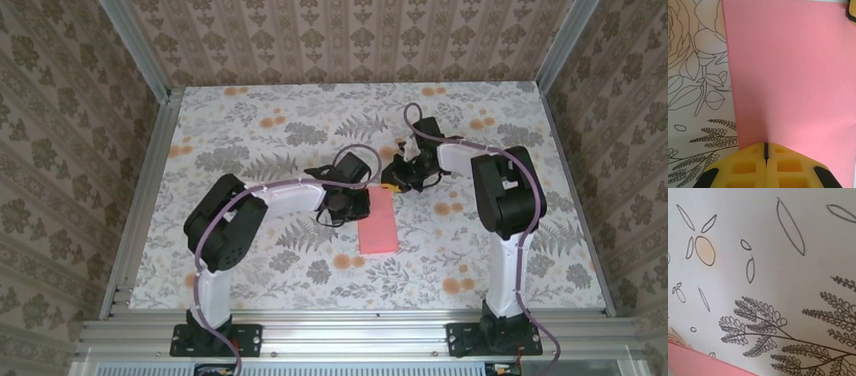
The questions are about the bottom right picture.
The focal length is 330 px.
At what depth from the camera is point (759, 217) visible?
0.077 meters

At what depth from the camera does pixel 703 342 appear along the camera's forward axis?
0.121m

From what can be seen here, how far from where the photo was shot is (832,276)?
0.068m

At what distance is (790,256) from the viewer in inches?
2.92

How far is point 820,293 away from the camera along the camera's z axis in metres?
0.072

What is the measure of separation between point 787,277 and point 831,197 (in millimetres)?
23

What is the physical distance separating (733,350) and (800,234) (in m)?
0.053

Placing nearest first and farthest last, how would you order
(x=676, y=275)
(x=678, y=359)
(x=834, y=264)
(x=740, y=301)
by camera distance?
(x=834, y=264), (x=740, y=301), (x=676, y=275), (x=678, y=359)

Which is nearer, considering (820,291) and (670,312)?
(820,291)

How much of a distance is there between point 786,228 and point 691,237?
0.126ft

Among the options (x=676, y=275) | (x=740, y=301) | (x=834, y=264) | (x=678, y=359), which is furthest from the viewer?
(x=678, y=359)

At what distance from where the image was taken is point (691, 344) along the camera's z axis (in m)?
0.128

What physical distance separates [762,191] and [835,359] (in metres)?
0.042

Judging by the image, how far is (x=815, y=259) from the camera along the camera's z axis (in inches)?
2.73

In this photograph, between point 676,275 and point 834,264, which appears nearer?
point 834,264

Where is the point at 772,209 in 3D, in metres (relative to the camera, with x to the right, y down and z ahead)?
(0.002, -0.016, 0.073)

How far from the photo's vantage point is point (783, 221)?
7.2 centimetres

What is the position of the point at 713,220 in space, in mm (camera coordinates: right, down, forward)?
(-13, -17, 89)

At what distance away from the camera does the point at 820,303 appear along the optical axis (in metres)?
0.074

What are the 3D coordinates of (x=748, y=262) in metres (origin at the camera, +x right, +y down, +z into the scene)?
(-0.003, -0.005, 0.086)

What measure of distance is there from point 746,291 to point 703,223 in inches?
0.89

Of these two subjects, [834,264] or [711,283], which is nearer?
[834,264]
